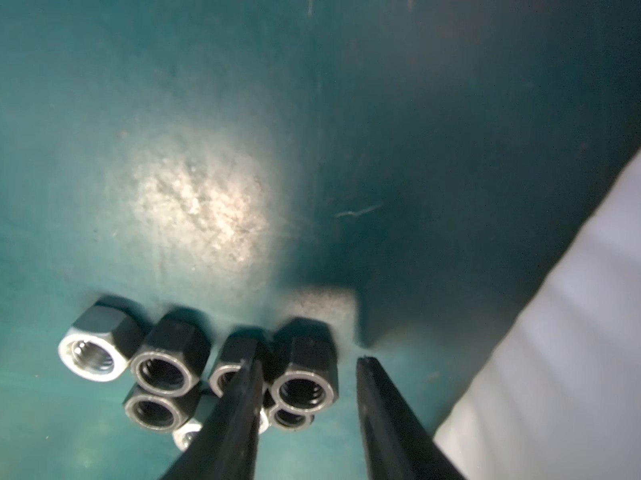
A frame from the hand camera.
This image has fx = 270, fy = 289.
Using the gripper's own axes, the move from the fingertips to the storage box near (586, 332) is 0.085 m to the right, 0.026 m up and 0.002 m back.
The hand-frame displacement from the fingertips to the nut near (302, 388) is 0.000 m to the left, 0.004 m down and 0.002 m forward.
